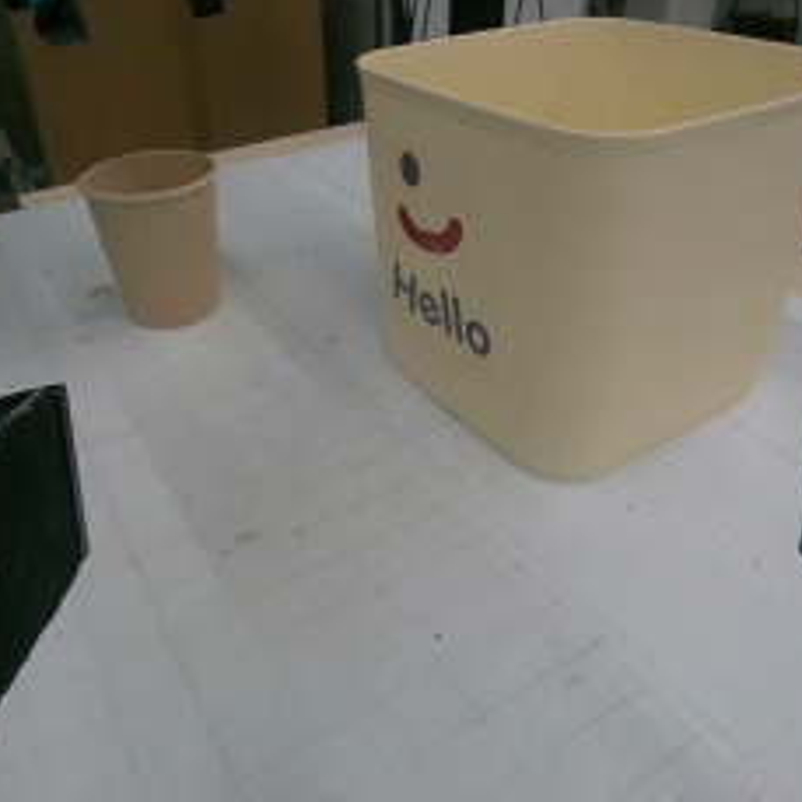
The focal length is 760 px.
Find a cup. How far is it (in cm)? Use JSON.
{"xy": [155, 201], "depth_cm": 37.7}
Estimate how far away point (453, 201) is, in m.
0.287
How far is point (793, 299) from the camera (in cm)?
43.2
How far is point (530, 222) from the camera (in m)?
0.255
